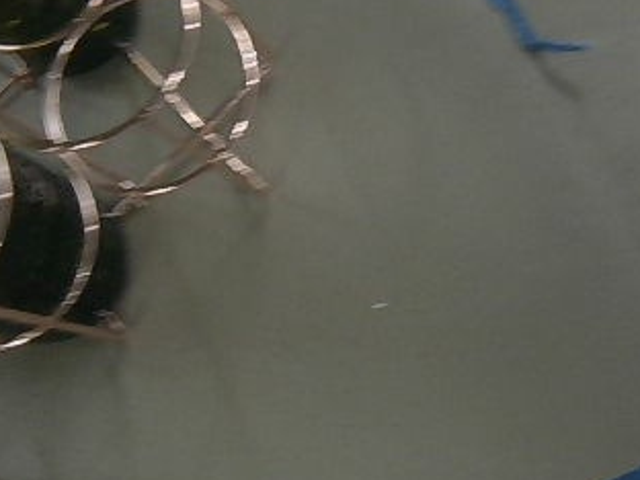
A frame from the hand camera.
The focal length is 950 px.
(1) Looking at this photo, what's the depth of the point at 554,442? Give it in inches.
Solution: 14.1 in
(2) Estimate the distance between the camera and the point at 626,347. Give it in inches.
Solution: 14.1 in
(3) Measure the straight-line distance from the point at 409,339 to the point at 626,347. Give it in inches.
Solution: 3.3 in
